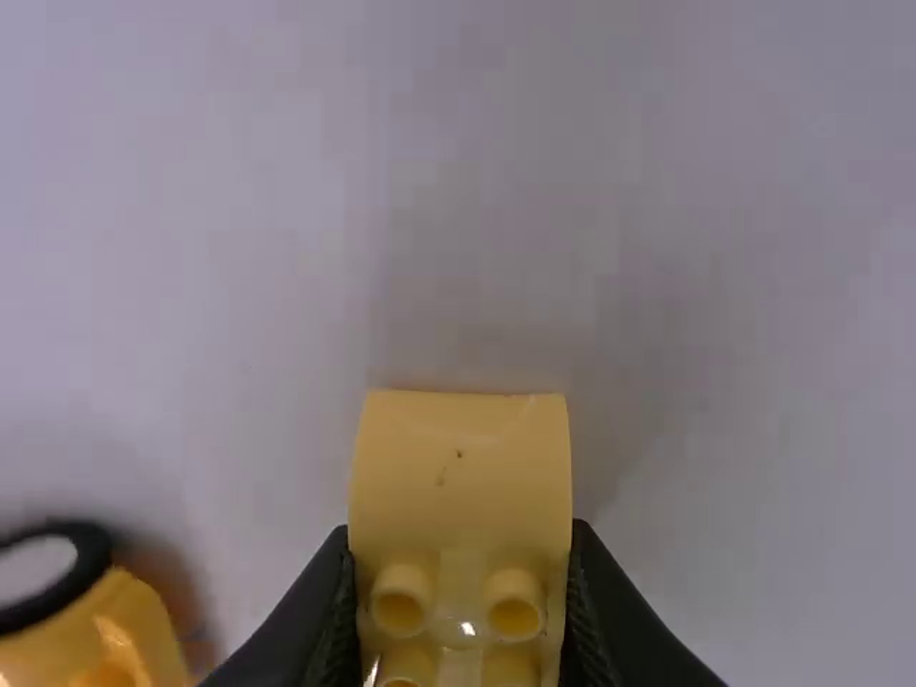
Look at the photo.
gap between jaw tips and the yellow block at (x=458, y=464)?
24 mm.
